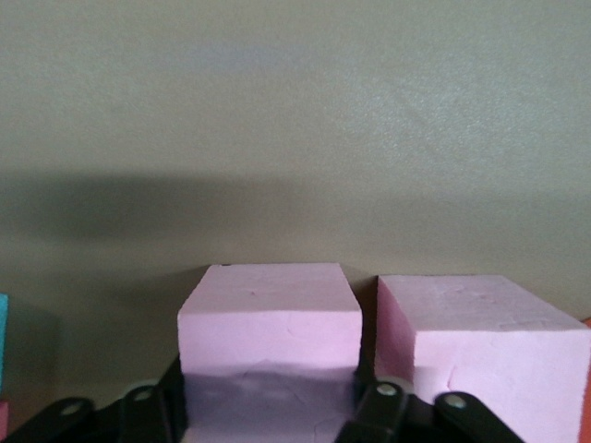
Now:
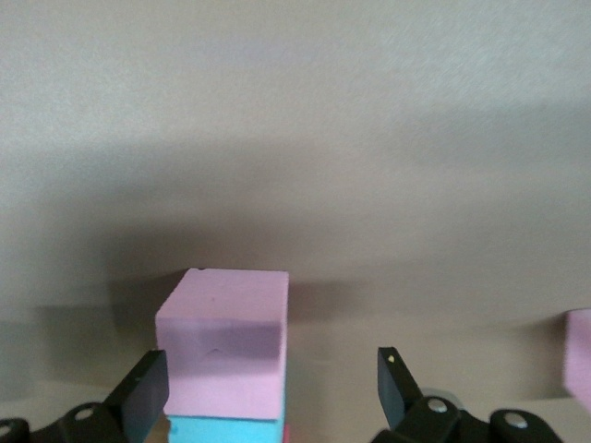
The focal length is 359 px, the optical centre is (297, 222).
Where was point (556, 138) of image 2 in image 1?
[356, 36]
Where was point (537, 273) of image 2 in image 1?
[338, 217]
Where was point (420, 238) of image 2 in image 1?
[187, 147]
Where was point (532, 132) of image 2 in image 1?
[327, 22]
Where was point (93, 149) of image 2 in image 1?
out of view
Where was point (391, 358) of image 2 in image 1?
on the gripper
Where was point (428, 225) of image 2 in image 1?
[197, 131]
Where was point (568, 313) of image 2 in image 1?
[376, 278]
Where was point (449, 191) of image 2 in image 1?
[223, 87]
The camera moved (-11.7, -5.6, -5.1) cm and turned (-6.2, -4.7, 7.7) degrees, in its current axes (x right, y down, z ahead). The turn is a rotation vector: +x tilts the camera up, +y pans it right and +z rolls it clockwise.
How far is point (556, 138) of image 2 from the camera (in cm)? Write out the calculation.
Same point in image 1: (356, 36)
Lens distortion: small
With the camera's turn undone = (356, 36) rotated by (6.2, 4.7, -7.7) degrees = (361, -29)
Disparity in x = 361 − 556 = -195 px
Pixels from centre = 361 − 297 = 64 px
Depth = (focal length × move right − pixels from centre × move ahead) ÷ disparity = (359 × (-11.7) − 64 × (-5.1)) ÷ (-195) = (-4200.3 − (-326.4)) ÷ (-195) = -3873.9 ÷ (-195) = 19.9 cm
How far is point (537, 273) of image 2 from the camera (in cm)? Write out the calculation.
Same point in image 1: (338, 217)
Lens distortion: small
With the camera's turn undone = (338, 217) rotated by (6.2, 4.7, -7.7) degrees = (365, 170)
Disparity in x = 365 − 537 = -172 px
Pixels from centre = 365 − 297 = 68 px
Depth = (focal length × move right − pixels from centre × move ahead) ÷ disparity = (359 × (-11.7) − 68 × (-5.1)) ÷ (-172) = (-4200.3 − (-346.8)) ÷ (-172) = -3853.5 ÷ (-172) = 22.4 cm
